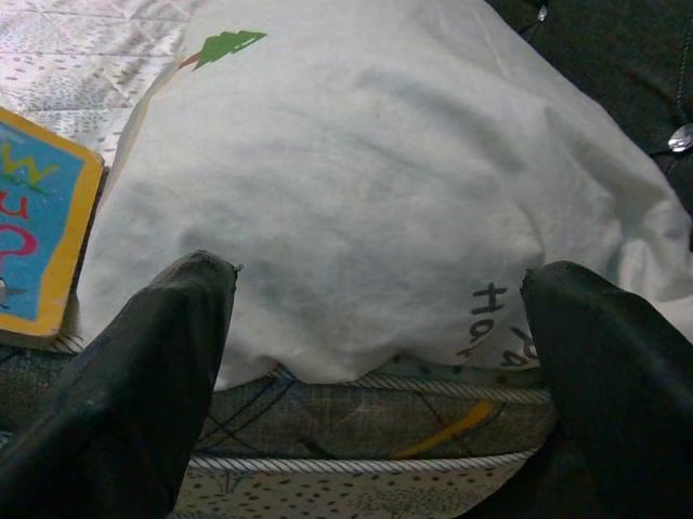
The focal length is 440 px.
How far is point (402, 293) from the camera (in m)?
0.221
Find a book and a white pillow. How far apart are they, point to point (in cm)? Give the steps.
Book: pixel (51, 177), depth ≈ 29.8 cm
White pillow: pixel (388, 157), depth ≈ 21.6 cm
Gap in the image plane ≈ 22.3 cm
Depth gap = 29.8 − 21.6 = 8.2 cm
Distance = √(gap in the image plane² + depth gap²) = √(22.3² + 8.2²) = 23.8 cm
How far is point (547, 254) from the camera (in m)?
0.223
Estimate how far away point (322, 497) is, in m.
0.314
